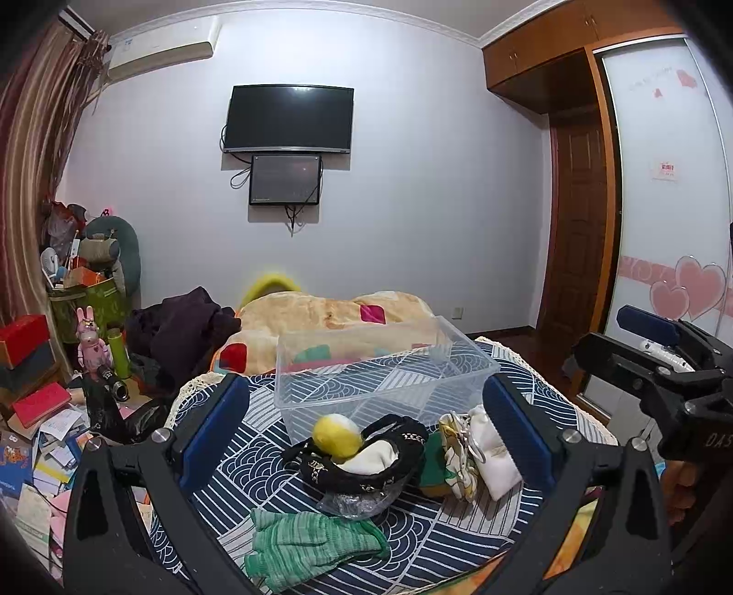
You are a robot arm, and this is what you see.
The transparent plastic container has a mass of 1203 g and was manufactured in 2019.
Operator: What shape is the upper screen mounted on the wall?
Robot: The upper screen is rectangular.
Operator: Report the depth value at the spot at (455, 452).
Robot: 206 millimeters.
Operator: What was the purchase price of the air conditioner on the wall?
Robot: The photo cannot show that.
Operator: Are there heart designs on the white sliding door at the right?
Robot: Yes, the white sliding door is decorated with hearts.
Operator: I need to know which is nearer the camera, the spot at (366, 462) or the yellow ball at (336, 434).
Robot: The spot at (366, 462).
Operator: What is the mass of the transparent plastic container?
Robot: 1203 g
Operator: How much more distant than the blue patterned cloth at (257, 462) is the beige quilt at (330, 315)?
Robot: 636 millimeters.
